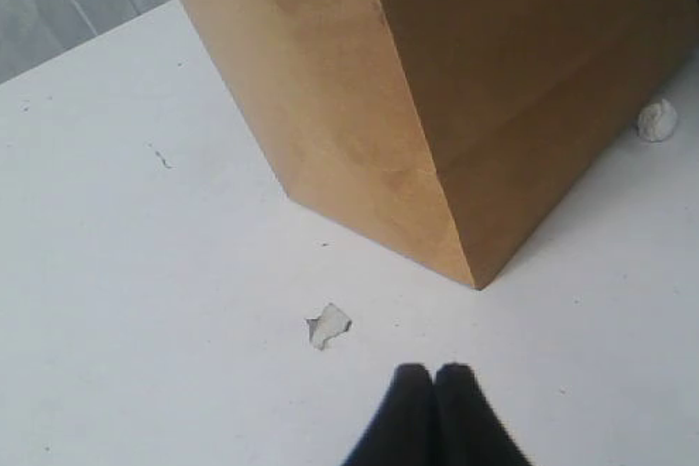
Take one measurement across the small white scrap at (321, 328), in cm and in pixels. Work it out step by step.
Real size: about 2.0 cm
Edges: (308, 339), (343, 312)
Size in the image = sqrt((343 - 308)^2 + (339 - 312)^2) = 44 px
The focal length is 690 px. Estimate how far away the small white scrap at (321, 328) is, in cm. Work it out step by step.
Distance = focal length * real size / size in the image = 690 * 2.0 / 44 = 31.4 cm
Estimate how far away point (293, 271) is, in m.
0.358
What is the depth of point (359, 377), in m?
0.297
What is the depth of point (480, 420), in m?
0.095
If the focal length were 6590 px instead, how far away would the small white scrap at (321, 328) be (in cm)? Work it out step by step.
Distance = focal length * real size / size in the image = 6590 * 2.0 / 44 = 299.5 cm
